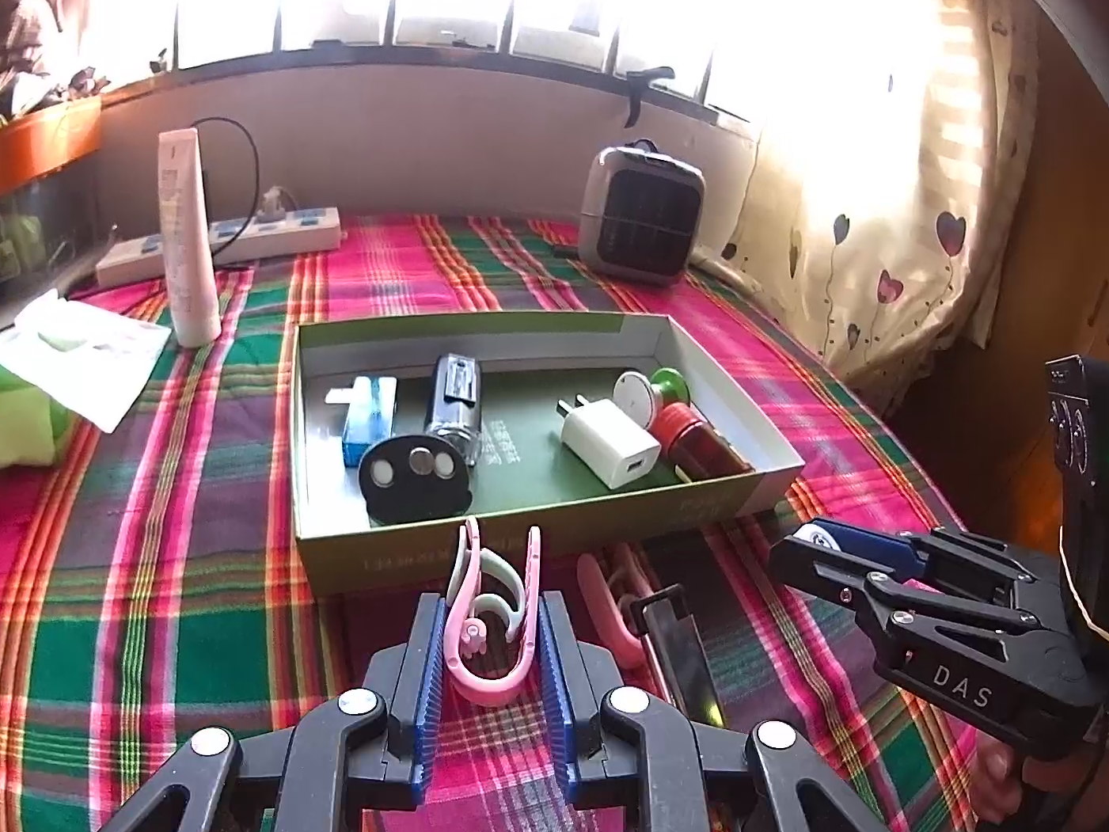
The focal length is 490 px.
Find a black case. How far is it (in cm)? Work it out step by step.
Location: (454, 407)
Opposite edges: (431, 404), (480, 413)
Size in the image = √((480 − 431)² + (413 − 404)²) = 50 px
Physical size ≈ 2.3 cm
Distance = focal length × physical size / size in the image = 490 × 2.3 / 50 = 22.5 cm
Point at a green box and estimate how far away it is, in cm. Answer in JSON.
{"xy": [409, 557], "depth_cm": 16.7}
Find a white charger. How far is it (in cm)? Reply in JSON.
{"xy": [611, 442], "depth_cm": 22.2}
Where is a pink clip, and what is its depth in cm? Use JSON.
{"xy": [488, 640], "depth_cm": 11.3}
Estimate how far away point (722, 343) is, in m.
0.379
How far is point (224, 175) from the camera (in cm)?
45.5
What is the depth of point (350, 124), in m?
0.453
